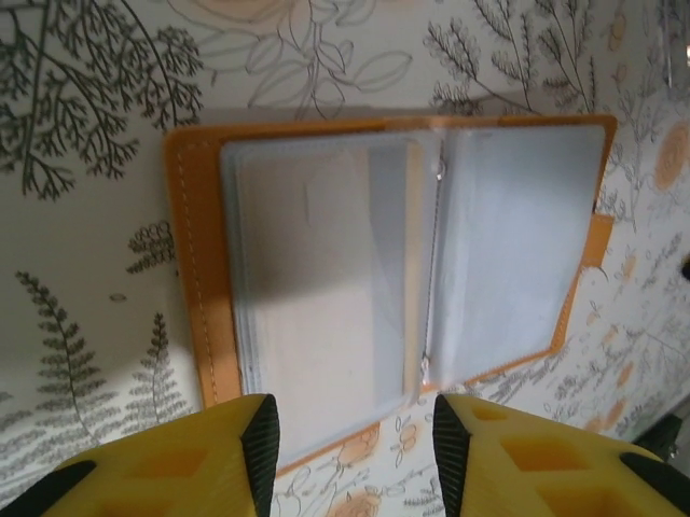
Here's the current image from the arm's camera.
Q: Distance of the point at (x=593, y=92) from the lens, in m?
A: 0.174 m
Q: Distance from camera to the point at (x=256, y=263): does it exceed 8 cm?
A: yes
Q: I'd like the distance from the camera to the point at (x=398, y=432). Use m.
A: 0.171 m
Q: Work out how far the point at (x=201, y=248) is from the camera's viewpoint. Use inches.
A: 3.7 in
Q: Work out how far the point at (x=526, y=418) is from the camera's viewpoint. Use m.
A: 0.075 m
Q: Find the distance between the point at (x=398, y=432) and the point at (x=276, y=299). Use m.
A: 0.097 m
